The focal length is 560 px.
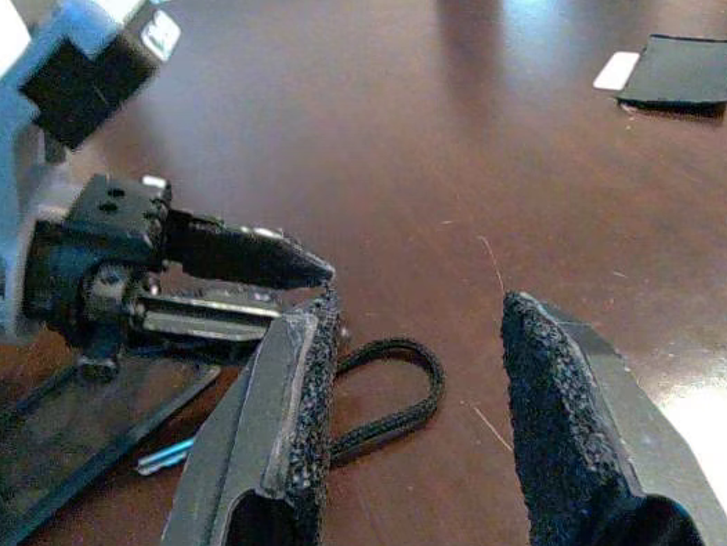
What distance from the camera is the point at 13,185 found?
156mm

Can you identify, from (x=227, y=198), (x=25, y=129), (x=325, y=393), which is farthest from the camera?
(x=227, y=198)

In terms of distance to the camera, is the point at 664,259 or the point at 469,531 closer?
the point at 469,531

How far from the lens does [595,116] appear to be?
0.308 metres

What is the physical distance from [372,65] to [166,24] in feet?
0.938

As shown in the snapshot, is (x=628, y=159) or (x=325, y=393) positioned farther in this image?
(x=628, y=159)

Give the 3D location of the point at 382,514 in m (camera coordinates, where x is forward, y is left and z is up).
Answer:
(0.172, -0.006, -0.072)

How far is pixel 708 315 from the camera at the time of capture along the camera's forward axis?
0.200 m

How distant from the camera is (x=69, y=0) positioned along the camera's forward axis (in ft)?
0.448

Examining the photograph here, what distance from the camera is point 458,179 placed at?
11.46 inches

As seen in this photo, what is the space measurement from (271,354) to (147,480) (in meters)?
0.138

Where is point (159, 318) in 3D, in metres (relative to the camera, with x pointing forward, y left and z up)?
(0.185, 0.067, -0.015)

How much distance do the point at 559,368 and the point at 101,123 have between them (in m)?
0.135

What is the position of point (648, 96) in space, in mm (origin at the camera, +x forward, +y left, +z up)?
(307, -160, 99)

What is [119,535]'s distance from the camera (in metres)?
0.182

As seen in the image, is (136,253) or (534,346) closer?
(534,346)

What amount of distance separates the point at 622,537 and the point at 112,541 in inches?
6.52

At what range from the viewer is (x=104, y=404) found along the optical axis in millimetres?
222

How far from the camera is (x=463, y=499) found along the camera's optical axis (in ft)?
0.553

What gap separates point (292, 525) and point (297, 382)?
0.019 metres

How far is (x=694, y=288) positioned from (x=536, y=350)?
0.152m

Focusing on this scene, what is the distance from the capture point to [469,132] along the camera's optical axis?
325 millimetres

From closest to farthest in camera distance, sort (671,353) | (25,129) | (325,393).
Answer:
(325,393) < (25,129) < (671,353)
